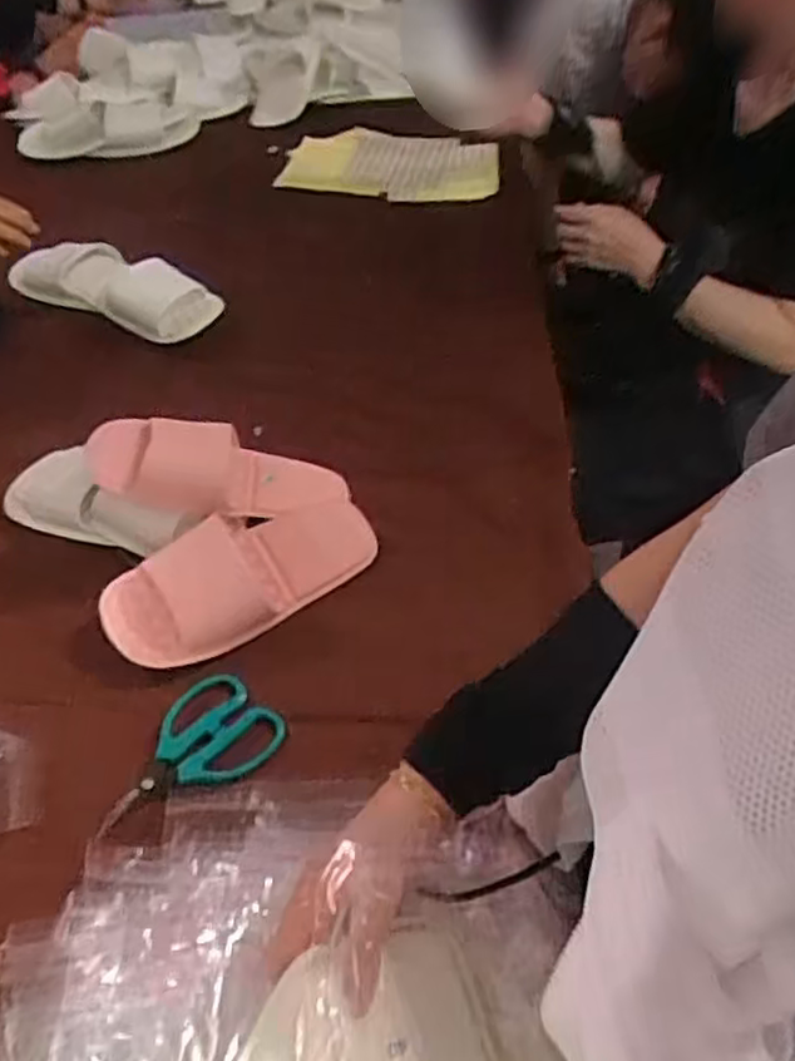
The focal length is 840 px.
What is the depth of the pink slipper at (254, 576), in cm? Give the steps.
Edge pixels: (115, 648), (354, 505)
True span across the view ≈ 24.2 cm
Span in the image = √((354 − 115)² + (648 − 505)²) = 279 px
Depth = focal length × true span / span in the image = 840 × 24.2 / 279 = 72.9 cm
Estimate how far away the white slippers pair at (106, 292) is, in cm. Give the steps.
Edge pixels: (27, 254), (215, 322)
True span across the view ≈ 24.4 cm
Span in the image = √((215 − 27)² + (322 − 254)²) = 200 px
Depth = focal length × true span / span in the image = 840 × 24.4 / 200 = 102.5 cm
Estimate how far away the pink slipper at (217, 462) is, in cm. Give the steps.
Edge pixels: (86, 460), (347, 483)
True span across the view ≈ 23.4 cm
Span in the image = √((347 − 86)² + (483 − 460)²) = 262 px
Depth = focal length × true span / span in the image = 840 × 23.4 / 262 = 75.0 cm
